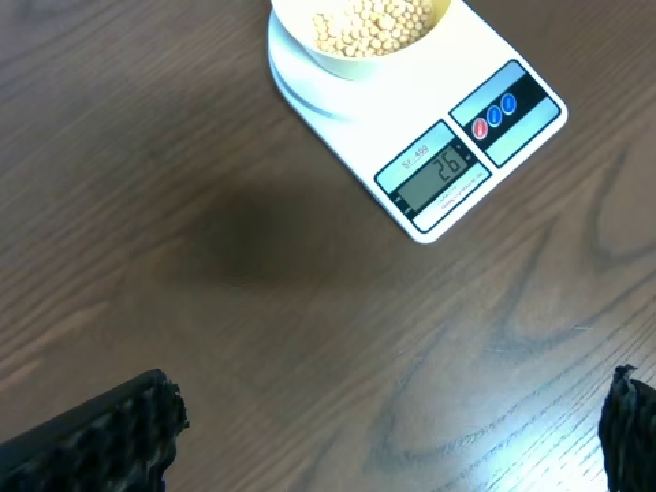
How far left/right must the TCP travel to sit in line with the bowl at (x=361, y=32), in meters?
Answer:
I'd say 0.023 meters left.
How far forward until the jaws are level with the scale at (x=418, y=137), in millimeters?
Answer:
Close to 251 millimeters.
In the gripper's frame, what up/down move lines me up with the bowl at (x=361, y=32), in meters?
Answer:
Shift 0.071 meters up.
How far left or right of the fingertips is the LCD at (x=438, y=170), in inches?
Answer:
About 1.2 inches right, I think.
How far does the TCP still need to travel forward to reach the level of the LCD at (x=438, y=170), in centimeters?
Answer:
Approximately 23.9 centimeters.
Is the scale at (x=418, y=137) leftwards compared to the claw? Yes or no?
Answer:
No
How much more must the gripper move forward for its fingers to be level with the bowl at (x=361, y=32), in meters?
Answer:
It's 0.271 meters.
